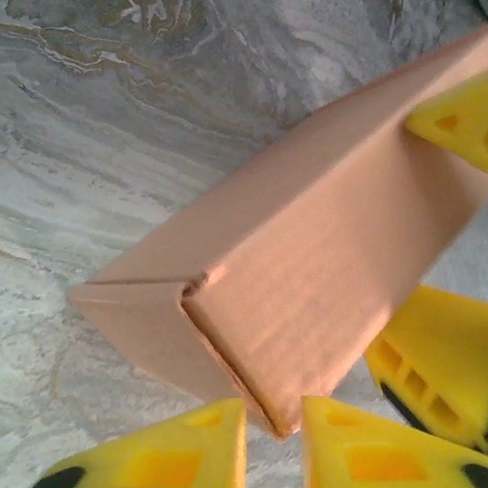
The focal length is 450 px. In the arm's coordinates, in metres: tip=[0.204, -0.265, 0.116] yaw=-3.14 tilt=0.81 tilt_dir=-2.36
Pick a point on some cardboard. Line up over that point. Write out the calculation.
Cardboard: at (255, 297)
Spot straight below the gripper: (266, 420)
Gap right in the image ≈ -0.004 m
Gap up in the image ≈ 0.026 m
Image right, in the arm's axes = (cos(yaw), sin(yaw)) = (cos(-3.14), sin(-3.14)) = (-1.000, -0.002)
Image up, in the arm's axes = (-sin(yaw), cos(yaw)) = (0.002, -1.000)
Move = gap right × image right + gap up × image up = -0.004 × (-1.000, -0.002) + 0.026 × (0.002, -1.000) = (0.004, -0.026) m
New position = tip + move = (0.204, -0.265) + (0.004, -0.026) = (0.208, -0.291) m
Distance to move = √(0.004² + (-0.026)²) = 0.026 m
Already lined up (within 0.02 m)? 0.026 ≥ 0.02, so no
